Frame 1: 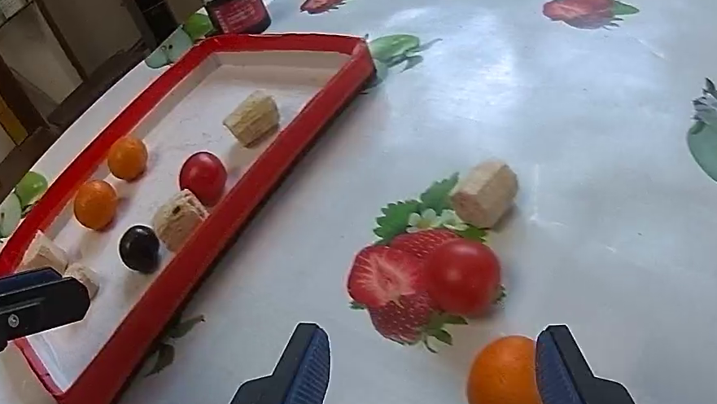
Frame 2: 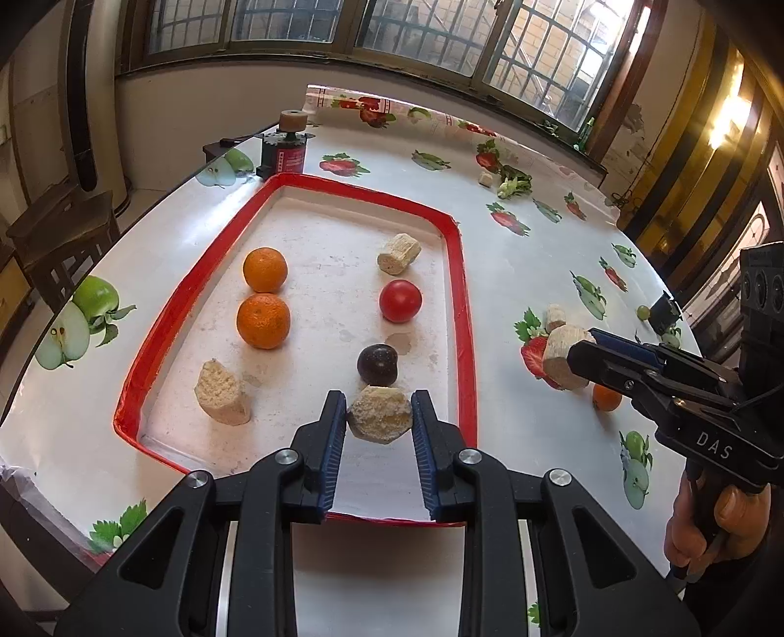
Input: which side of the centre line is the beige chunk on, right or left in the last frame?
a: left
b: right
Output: a
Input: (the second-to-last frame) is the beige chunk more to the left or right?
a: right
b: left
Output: a
